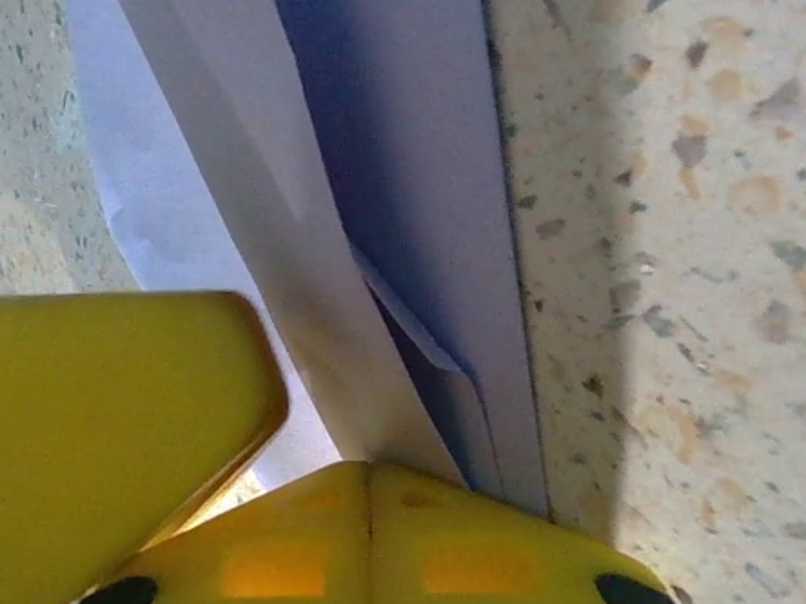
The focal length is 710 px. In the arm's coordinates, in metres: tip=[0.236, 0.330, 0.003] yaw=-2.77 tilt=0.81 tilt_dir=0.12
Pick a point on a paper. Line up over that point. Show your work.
Paper: at (189, 33)
Spot straight below the gripper: (385, 492)
Gap right in the image ≈ -0.032 m
Gap up in the image ≈ 0.060 m
Image right, in the arm's axes = (cos(yaw), sin(yaw)) = (cos(-2.77), sin(-2.77)) = (-0.932, -0.363)
Image up, in the arm's axes = (-sin(yaw), cos(yaw)) = (0.363, -0.932)
Move = gap right × image right + gap up × image up = -0.032 × (-0.932, -0.363) + 0.060 × (0.363, -0.932) = (0.052, -0.044) m
Target = tip + move = (0.236, 0.330) + (0.052, -0.044) = (0.288, 0.286) m
Distance to move = √(0.052² + (-0.044)²) = 0.068 m
Lined up before the move (within 0.02 m)? 0.068 ≥ 0.02, so no
